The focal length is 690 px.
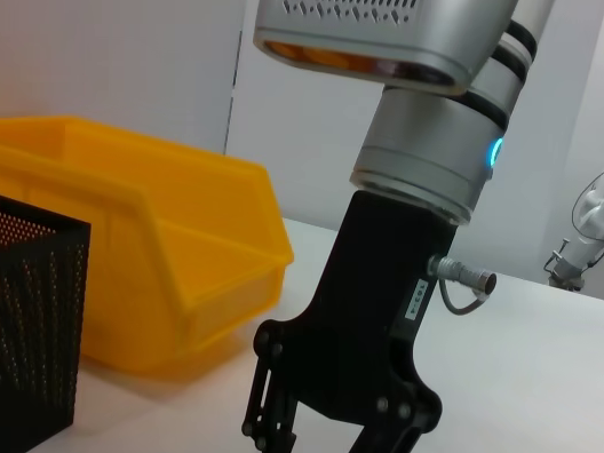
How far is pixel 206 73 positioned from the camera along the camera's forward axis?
79.1cm

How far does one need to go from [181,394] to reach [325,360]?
17.2 centimetres

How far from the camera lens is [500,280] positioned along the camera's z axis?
747 mm

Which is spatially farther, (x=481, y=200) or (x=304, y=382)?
(x=481, y=200)

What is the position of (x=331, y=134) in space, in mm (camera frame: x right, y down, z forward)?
(35, -112, 841)

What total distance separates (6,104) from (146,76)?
0.601 feet

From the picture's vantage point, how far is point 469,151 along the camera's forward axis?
0.257 meters

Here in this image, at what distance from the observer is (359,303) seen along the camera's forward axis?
0.265 m

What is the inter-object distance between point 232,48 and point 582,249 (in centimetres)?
138.5

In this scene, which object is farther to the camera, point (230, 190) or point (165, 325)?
point (230, 190)

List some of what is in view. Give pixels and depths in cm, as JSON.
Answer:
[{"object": "yellow trash can", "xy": [128, 261], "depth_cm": 39.8}]

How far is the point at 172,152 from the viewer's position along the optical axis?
0.523 m

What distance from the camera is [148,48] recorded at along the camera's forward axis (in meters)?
0.673

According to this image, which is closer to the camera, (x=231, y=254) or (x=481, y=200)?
(x=231, y=254)

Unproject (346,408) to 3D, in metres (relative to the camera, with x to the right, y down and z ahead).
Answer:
(0.017, 0.070, 0.266)

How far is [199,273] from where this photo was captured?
523 millimetres

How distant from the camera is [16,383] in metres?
0.320

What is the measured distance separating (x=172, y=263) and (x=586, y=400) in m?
0.314
